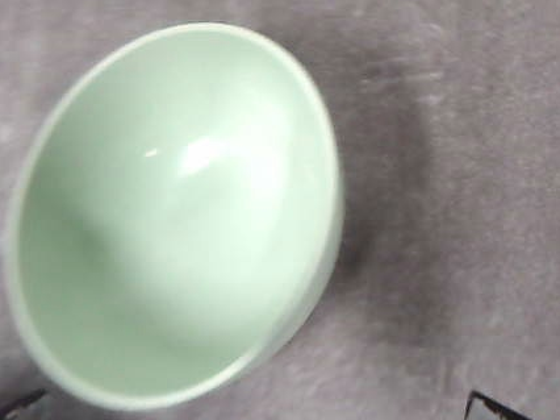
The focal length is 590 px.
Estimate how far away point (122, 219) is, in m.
0.269
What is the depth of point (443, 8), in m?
0.233
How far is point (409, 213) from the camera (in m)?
0.224
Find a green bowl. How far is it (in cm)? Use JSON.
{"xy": [176, 217], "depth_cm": 26.7}
